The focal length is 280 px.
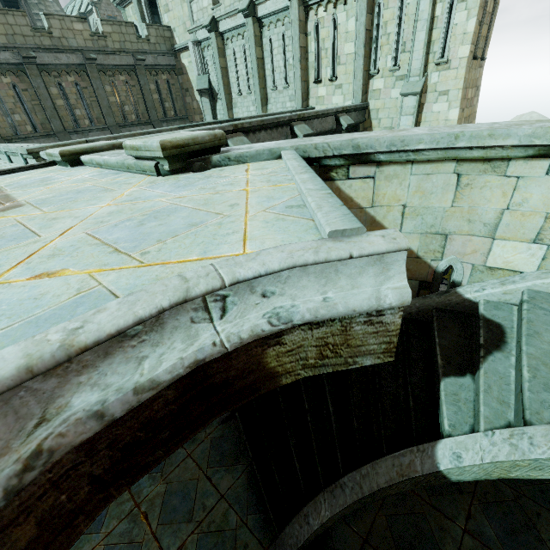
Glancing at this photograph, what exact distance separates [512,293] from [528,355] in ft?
3.88

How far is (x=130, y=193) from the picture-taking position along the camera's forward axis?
8.75ft

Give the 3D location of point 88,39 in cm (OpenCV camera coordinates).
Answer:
(-1152, -1449, 1695)

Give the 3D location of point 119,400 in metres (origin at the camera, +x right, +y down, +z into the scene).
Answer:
(-0.48, 0.39, 0.85)

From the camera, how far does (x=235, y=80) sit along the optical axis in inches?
731

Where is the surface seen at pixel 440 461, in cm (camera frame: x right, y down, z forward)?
(140, 157, 233)

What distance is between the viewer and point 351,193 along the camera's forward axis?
3852mm

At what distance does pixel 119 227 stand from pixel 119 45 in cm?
2392

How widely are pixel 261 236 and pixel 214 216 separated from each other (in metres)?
0.53

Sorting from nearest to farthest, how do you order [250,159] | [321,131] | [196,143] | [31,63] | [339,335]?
[339,335] → [196,143] → [250,159] → [321,131] → [31,63]

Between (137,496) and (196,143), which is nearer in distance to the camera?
(196,143)

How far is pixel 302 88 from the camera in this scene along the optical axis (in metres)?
15.4

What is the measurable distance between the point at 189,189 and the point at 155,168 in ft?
3.31

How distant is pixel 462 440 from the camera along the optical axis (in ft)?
7.48

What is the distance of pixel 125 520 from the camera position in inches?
162

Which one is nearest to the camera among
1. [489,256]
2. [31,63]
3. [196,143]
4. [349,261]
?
[349,261]

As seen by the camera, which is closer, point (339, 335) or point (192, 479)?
point (339, 335)

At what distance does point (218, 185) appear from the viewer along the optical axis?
261 cm

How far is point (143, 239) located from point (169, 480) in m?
4.71

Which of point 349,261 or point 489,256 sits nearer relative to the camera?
point 349,261

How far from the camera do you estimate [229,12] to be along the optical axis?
16.3m

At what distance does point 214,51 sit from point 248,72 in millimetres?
2853

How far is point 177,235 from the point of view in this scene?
5.33 feet
